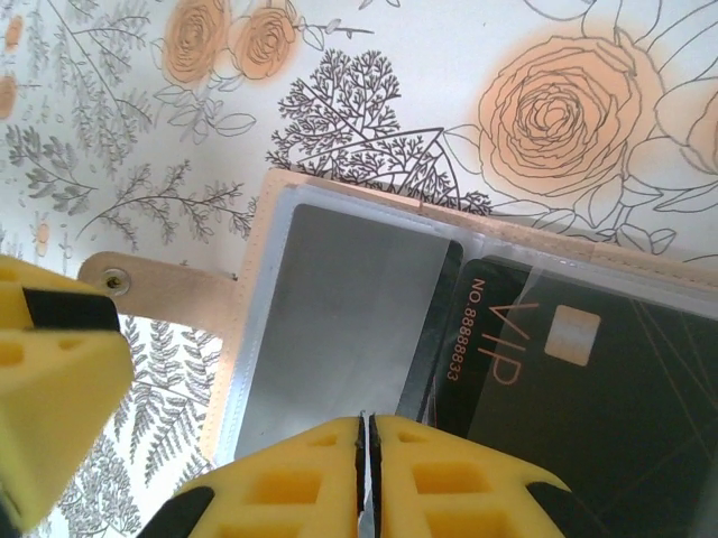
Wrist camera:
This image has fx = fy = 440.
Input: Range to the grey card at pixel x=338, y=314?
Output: 12.8 centimetres
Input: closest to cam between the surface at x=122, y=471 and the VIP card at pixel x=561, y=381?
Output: The VIP card at pixel x=561, y=381
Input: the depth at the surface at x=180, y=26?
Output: 18.1 centimetres
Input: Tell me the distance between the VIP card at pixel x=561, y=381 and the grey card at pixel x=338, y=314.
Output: 6.2 centimetres
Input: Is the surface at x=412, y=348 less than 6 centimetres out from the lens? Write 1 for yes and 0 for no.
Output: 0
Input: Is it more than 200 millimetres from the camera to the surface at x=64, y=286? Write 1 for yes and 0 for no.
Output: 0
